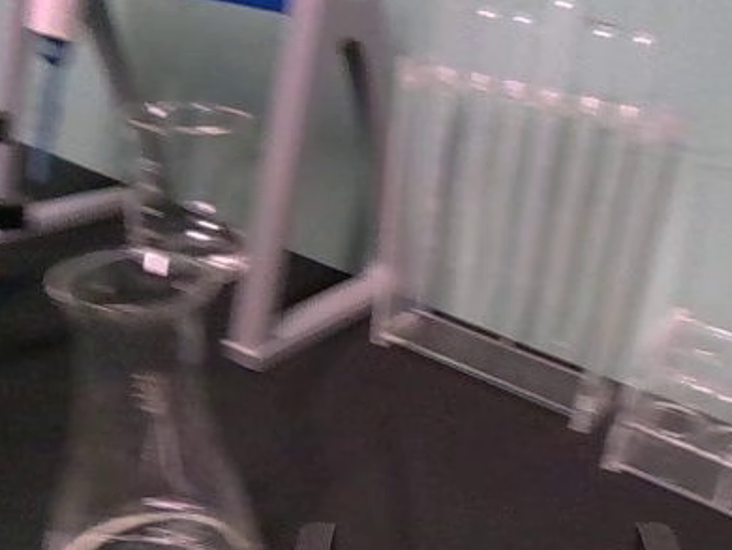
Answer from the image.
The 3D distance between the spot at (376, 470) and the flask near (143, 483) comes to 0.164m.
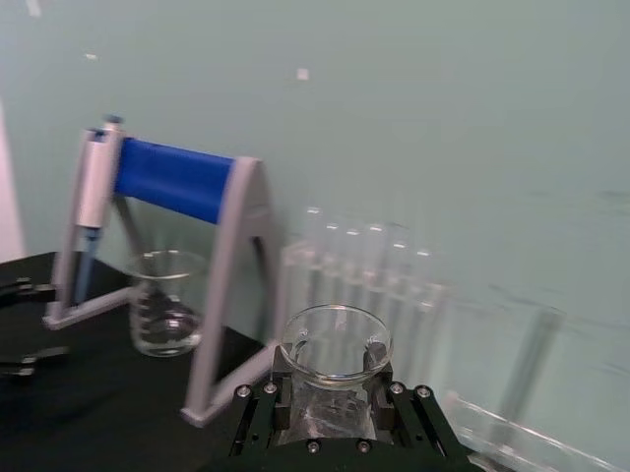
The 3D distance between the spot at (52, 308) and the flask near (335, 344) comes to 0.528m.
